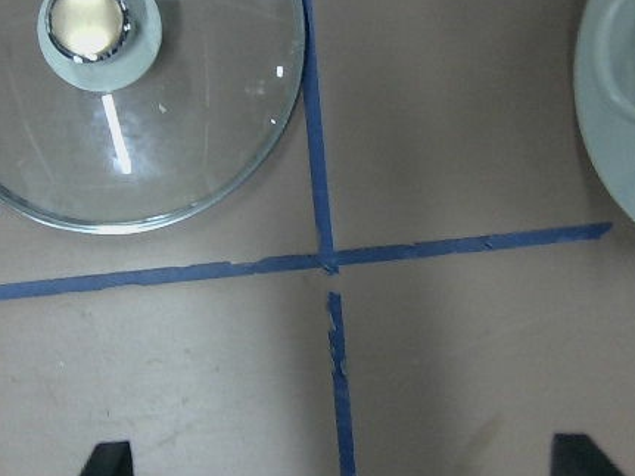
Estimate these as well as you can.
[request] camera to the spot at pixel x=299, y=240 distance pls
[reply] 43.5 centimetres
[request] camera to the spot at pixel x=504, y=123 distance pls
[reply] 43.6 centimetres
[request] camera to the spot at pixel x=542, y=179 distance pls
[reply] 44.1 centimetres
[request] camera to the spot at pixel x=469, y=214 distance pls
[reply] 44.1 centimetres
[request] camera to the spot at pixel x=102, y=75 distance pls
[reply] 37.5 centimetres
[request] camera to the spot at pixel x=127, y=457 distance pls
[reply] 14.4 centimetres
